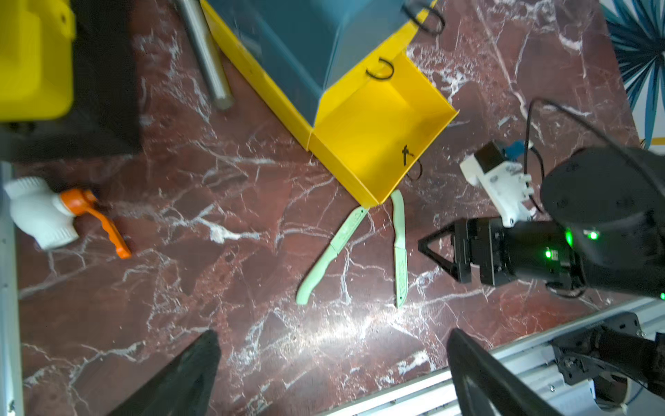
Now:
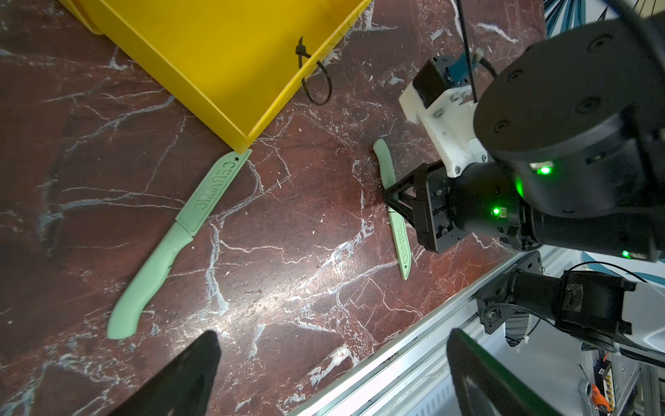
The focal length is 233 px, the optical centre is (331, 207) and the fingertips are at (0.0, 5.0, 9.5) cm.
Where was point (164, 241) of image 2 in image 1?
[323, 255]
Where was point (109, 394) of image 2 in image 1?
[291, 336]
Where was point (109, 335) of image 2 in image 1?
[297, 301]
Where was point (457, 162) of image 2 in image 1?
[511, 215]
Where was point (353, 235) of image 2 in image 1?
[433, 267]
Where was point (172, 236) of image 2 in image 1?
[327, 253]
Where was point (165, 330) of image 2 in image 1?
[318, 307]
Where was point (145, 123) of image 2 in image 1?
[320, 191]
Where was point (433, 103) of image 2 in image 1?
[490, 171]
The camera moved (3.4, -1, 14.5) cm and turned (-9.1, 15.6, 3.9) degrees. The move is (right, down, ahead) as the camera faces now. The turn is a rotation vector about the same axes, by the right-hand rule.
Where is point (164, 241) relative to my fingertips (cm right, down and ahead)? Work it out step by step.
In image 1: (323, 255)
Lens distortion: small
With the camera's turn undone = (323, 255) rotated by (9.1, -15.6, -3.9) degrees = (260, 221)
Disparity in x = 260 - 164 = 96 px
Pixels from centre = 260 - 331 = -71 px
Depth = (focal length * move right - pixels from centre * move ahead) / disparity = (233 * 3.4 - (-71) * 14.5) / 96 = (792.2 - (-1029.5)) / 96 = 1821.7 / 96 = 19.0 cm
Right of the camera ≈ -13.7 cm
Down from the camera ≈ 2.6 cm
From the fingertips = (right, down, depth) - fingertips = (-13.7, 2.6, 19.0) - (0.0, 5.0, 9.5) = (-13.7, -2.4, 9.5) cm
Between the fingers? no
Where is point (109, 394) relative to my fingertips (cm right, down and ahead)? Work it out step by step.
In image 1: (291, 336)
Lens distortion: small
With the camera's turn undone = (291, 336) rotated by (9.1, -15.6, -3.9) degrees = (235, 304)
Disparity in x = 235 - 109 = 126 px
Pixels from centre = 235 - 331 = -96 px
Depth = (focal length * move right - pixels from centre * move ahead) / disparity = (233 * 3.4 - (-96) * 14.5) / 126 = (792.2 - (-1392)) / 126 = 2184.2 / 126 = 17.3 cm
Right of the camera ≈ -16.6 cm
Down from the camera ≈ 13.1 cm
From the fingertips = (right, down, depth) - fingertips = (-16.6, 13.1, 17.3) - (0.0, 5.0, 9.5) = (-16.6, 8.1, 7.8) cm
Between the fingers? no
